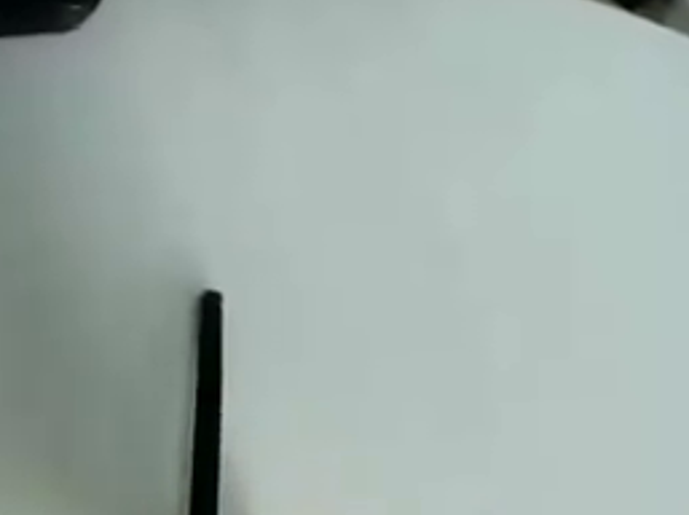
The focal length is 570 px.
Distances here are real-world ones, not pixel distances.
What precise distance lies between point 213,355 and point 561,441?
0.370 ft

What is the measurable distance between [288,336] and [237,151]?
0.237 ft

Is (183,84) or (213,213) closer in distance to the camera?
(213,213)

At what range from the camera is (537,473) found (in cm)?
15.8

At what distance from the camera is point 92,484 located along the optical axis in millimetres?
118

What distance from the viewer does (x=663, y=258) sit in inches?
9.44

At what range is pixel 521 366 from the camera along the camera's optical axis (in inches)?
7.02

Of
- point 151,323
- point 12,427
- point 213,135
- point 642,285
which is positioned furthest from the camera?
point 642,285

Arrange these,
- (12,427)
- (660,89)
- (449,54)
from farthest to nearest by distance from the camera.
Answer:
(660,89) > (449,54) > (12,427)

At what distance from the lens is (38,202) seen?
157mm

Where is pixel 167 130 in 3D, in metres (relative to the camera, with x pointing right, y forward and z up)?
(-0.061, 0.191, 0.046)

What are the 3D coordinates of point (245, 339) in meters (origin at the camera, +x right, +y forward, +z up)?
(-0.027, 0.154, -0.023)

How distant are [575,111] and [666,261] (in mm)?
96

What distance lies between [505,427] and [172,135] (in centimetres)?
14.7

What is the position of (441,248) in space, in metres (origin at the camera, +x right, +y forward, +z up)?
(0.034, 0.196, 0.003)

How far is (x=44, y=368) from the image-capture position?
130mm

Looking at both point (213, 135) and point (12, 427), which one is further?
point (213, 135)

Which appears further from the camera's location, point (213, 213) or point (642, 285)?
point (642, 285)

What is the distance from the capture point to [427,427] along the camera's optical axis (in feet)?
0.510

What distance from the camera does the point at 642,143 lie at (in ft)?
0.978

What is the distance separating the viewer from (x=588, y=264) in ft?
0.715

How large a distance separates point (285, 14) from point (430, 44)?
0.077 m

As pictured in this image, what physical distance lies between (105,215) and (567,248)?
17.4cm
